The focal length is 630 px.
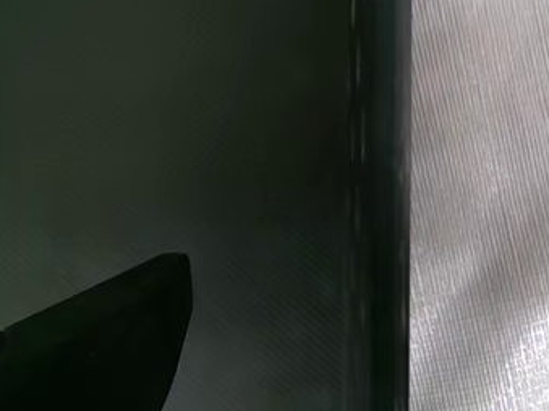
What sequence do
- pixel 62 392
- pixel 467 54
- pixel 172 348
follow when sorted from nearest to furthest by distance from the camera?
pixel 62 392
pixel 172 348
pixel 467 54

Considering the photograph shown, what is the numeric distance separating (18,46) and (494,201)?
10.8cm

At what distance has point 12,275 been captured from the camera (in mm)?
145

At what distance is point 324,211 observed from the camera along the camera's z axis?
135 mm

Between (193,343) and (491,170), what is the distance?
0.245 ft

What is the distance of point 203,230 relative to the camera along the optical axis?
139 millimetres

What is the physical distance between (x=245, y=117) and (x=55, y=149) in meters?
0.041

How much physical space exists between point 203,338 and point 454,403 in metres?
0.057

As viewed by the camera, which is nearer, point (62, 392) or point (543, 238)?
point (62, 392)

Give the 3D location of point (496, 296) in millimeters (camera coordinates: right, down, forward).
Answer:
(49, 20, 134)

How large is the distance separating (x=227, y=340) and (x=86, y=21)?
7.5cm

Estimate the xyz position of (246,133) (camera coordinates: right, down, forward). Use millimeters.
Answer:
(-6, -16, 136)

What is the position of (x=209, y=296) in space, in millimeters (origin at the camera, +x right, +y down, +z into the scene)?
(-14, 20, 140)

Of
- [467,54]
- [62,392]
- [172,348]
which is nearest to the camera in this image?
[62,392]

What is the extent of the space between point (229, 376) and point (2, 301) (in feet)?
0.169

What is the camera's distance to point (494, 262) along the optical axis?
13.3 centimetres

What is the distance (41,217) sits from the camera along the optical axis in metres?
0.143

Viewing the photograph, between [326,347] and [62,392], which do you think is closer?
[62,392]

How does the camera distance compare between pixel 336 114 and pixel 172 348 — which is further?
pixel 336 114

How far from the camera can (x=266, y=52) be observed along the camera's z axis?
0.134 m

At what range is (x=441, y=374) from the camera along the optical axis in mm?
137

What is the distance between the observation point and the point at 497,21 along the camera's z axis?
12.8 centimetres

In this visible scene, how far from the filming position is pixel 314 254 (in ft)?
0.446
